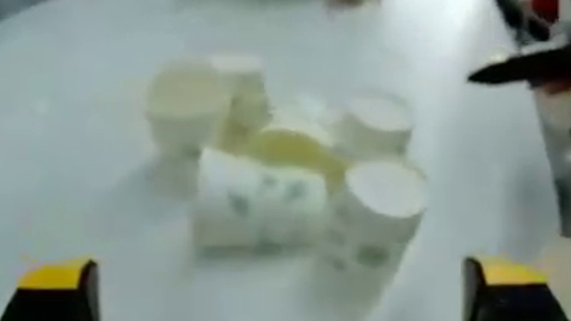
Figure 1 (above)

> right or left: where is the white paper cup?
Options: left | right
left
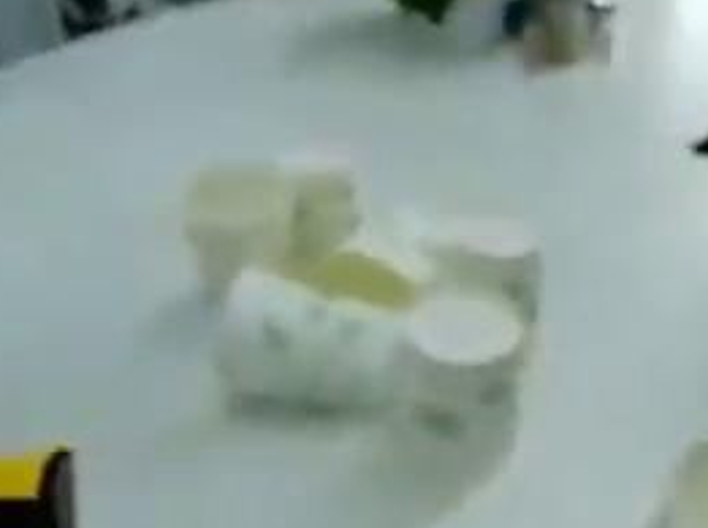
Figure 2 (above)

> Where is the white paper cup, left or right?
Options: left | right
right
